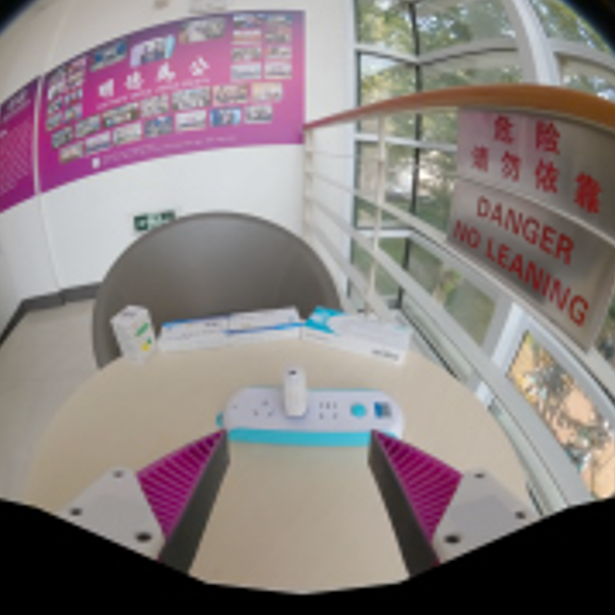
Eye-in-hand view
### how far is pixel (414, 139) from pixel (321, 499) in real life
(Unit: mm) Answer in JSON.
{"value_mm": 2601}

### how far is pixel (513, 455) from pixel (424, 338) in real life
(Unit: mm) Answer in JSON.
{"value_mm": 2414}

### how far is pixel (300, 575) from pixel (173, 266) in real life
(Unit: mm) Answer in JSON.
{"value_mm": 1000}

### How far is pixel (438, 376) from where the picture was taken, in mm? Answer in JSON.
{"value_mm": 383}

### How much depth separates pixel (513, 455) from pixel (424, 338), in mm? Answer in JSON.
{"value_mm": 2277}

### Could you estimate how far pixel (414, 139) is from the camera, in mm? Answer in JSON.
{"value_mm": 2104}

